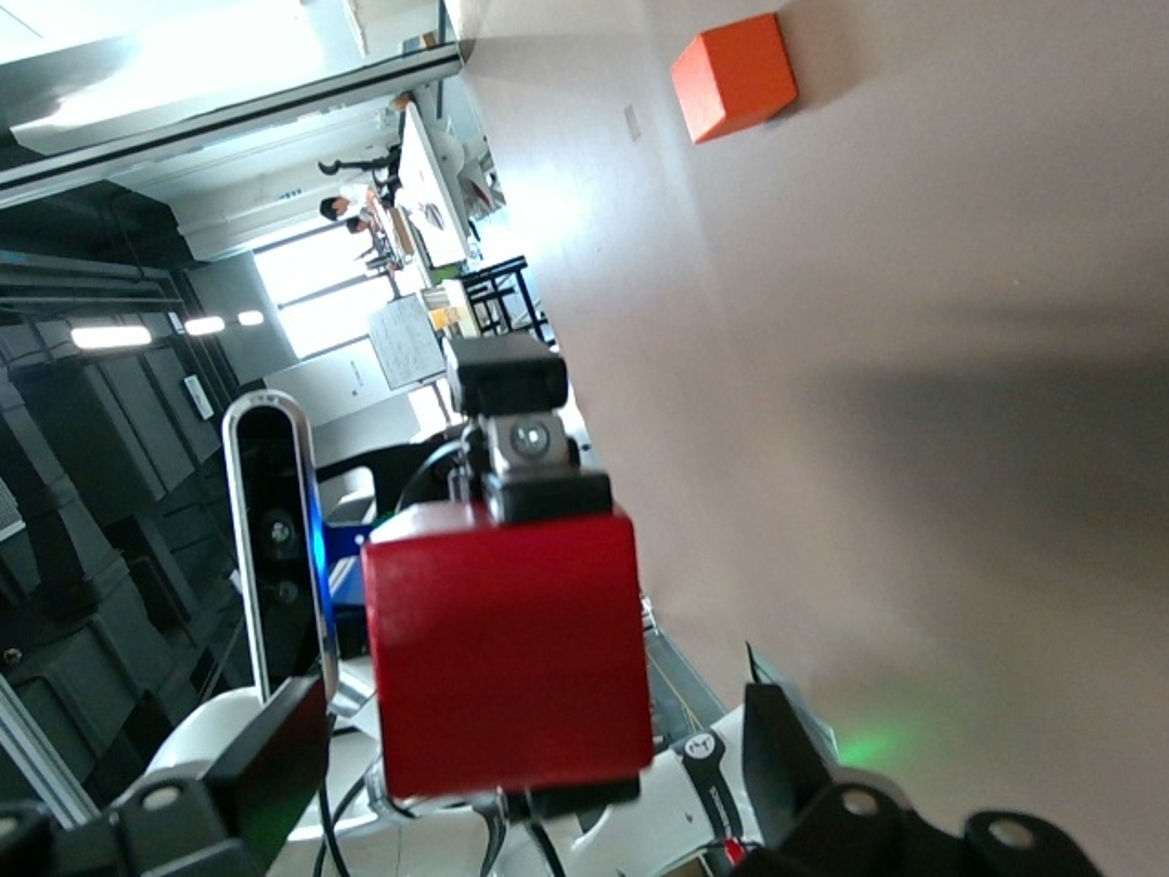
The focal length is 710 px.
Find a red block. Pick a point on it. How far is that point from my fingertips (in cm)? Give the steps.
Where the fingertips would meet: pixel (542, 698), depth ≈ 16.4 cm
Red block: pixel (505, 629), depth ≈ 13.8 cm
Forward = object depth - fingertip depth = 13.8 - 16.4 = -2.6 cm
Right of the fingertips ≈ -0.6 cm
Down from the fingertips ≈ -2.3 cm
Distance = √(forward² + right² + down²) = √((-2.6)² + (-0.6)² + (-2.3)²) = 3.5 cm
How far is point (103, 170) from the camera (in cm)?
106.1
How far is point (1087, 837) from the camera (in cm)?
40.3
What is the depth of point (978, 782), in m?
0.492
